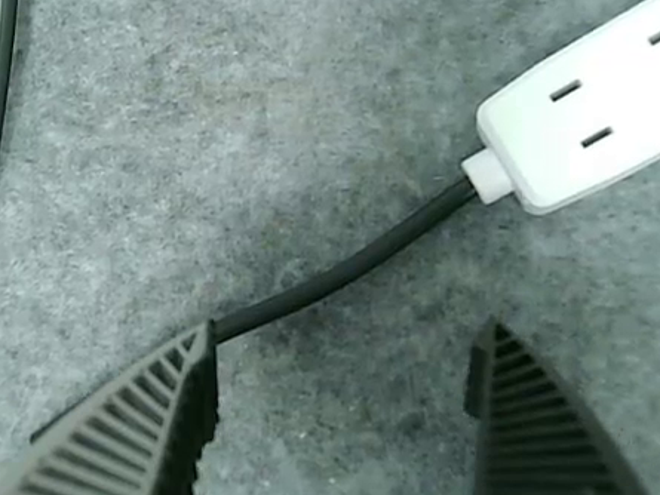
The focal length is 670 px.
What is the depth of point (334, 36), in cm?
15.6
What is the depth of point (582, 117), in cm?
13.5
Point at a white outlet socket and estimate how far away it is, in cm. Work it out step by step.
Location: (617, 91)
Edge pixels: (578, 38), (651, 162)
Size in the image = sqrt((651 - 578)^2 + (162 - 38)^2) = 144 px
Physical size ≈ 2.8 cm
Depth = focal length * physical size / size in the image = 670 * 2.8 / 144 = 13.0 cm
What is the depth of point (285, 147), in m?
0.158
